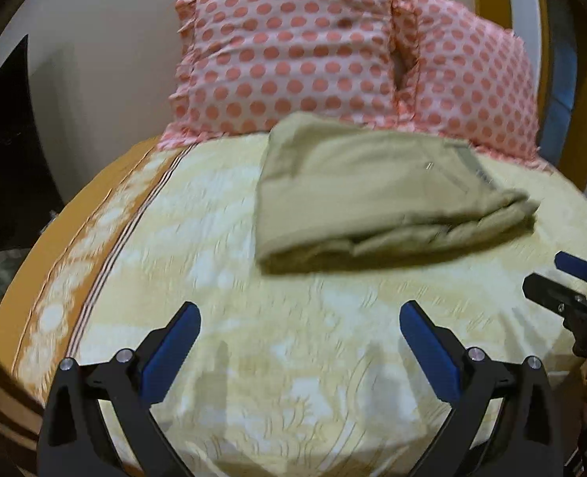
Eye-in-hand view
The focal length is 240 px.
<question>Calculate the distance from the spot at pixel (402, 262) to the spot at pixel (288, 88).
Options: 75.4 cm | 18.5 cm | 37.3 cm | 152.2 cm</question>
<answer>37.3 cm</answer>
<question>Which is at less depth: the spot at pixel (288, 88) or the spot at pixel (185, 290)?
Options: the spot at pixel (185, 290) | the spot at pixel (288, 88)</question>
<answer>the spot at pixel (185, 290)</answer>
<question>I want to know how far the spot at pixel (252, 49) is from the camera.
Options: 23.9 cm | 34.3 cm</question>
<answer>34.3 cm</answer>
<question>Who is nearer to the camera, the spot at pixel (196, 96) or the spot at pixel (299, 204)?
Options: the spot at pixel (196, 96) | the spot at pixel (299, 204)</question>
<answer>the spot at pixel (299, 204)</answer>
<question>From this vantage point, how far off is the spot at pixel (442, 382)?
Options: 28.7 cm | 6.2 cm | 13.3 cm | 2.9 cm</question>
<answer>6.2 cm</answer>
